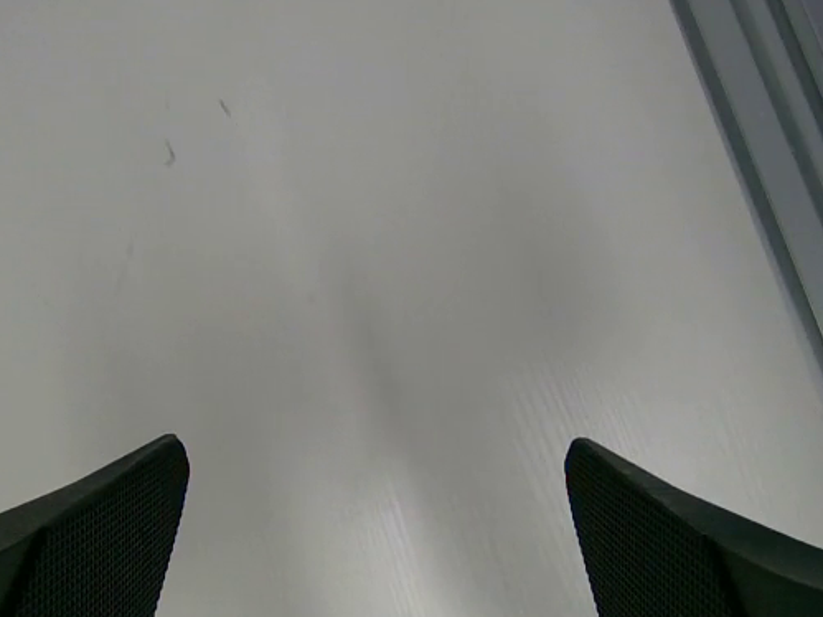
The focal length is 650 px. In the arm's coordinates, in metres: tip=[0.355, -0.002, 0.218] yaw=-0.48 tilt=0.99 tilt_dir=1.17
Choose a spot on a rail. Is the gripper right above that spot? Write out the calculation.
Rail: pixel (810, 195)
Going straight down, the gripper lands at: (425, 450)
Gap right in the picture ≈ 0.206 m
Gap up in the picture ≈ 0.135 m
Picture right, in the arm's axes = (cos(yaw), sin(yaw)) = (cos(-0.48), sin(-0.48)) = (0.887, -0.462)
Picture up, in the arm's axes = (-sin(yaw), cos(yaw)) = (0.462, 0.887)
Move = gap right × picture right + gap up × picture up = 0.206 × (0.887, -0.462) + 0.135 × (0.462, 0.887) = (0.245, 0.025) m
Goal = tip + move = (0.355, -0.002) + (0.245, 0.025) = (0.600, 0.023) m
Length of the move = √(0.245² + 0.025²) = 0.246 m
Lined up (within 0.02 m)? 0.246 ≥ 0.02, so no
